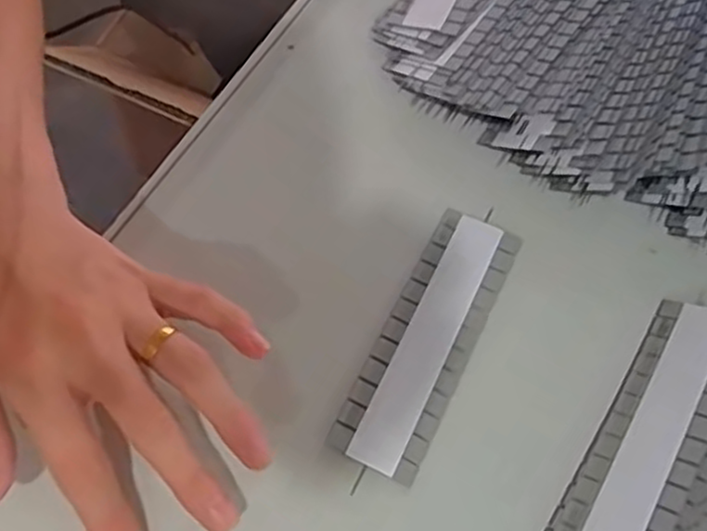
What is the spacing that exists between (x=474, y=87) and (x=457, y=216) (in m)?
0.067

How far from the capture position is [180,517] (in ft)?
0.928

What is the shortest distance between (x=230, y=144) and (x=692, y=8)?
0.810ft

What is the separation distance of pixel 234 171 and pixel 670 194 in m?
0.208

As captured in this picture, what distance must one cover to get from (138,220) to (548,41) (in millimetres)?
220

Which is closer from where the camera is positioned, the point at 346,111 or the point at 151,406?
the point at 151,406

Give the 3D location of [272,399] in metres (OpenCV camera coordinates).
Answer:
(-0.034, 0.056, 0.311)

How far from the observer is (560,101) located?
1.172 feet

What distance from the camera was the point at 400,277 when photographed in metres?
0.335

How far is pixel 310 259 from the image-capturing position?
13.32 inches

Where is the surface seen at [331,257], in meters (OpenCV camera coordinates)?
(-0.010, -0.004, 0.339)

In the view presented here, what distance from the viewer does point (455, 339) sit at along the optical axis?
1.054ft

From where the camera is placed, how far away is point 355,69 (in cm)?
38.9

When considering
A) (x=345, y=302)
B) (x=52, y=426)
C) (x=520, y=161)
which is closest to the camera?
(x=52, y=426)

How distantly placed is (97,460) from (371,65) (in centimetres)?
23.6

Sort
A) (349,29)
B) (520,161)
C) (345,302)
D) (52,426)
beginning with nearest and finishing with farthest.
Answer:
(52,426), (345,302), (520,161), (349,29)

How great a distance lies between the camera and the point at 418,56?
378 millimetres

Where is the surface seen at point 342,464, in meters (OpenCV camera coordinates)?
(-0.004, 0.080, 0.298)

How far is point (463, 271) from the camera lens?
1.102 ft

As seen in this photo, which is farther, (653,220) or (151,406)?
(653,220)

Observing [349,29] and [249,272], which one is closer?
[249,272]

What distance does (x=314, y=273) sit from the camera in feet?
1.099

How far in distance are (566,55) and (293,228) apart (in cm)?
16.2
